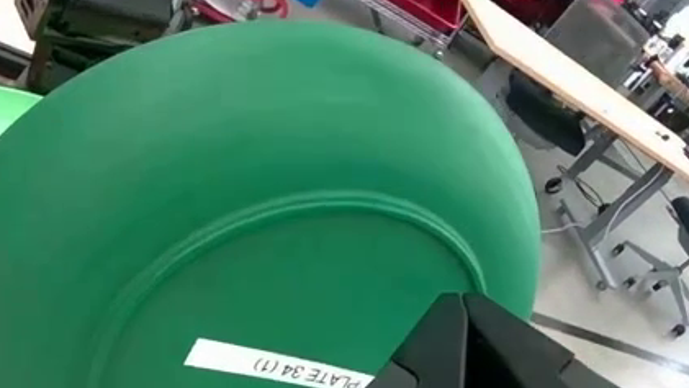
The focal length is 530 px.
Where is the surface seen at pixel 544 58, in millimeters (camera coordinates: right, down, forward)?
(876, -596, 2258)

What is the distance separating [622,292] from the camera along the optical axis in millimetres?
2851

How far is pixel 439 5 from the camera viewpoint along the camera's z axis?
11.268ft

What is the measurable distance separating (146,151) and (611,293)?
310.4cm

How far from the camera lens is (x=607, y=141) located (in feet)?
9.774

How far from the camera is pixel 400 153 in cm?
11.9

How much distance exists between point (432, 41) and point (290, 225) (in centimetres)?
358.8

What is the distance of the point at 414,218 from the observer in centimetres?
12.0

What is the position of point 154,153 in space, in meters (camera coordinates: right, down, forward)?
(-0.037, -0.008, 0.110)

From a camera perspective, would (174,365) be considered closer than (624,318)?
Yes

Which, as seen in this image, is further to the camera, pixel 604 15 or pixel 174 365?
pixel 604 15

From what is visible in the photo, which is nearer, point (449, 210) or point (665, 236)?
point (449, 210)

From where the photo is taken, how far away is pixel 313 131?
0.114 metres

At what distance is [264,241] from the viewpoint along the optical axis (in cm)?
11.7

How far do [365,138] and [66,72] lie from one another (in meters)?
0.406

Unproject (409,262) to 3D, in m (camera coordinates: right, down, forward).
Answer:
(0.016, 0.017, 0.127)

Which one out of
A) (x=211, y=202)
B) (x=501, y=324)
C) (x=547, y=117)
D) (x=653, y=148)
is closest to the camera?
(x=501, y=324)

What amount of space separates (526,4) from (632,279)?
196.9cm

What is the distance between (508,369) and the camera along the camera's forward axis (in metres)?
0.068

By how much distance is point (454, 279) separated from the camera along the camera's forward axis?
13.1 cm

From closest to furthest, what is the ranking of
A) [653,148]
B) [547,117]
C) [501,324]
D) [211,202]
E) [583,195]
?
[501,324]
[211,202]
[653,148]
[547,117]
[583,195]

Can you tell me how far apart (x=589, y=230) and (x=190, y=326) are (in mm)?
3187

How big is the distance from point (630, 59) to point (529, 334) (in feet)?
11.223
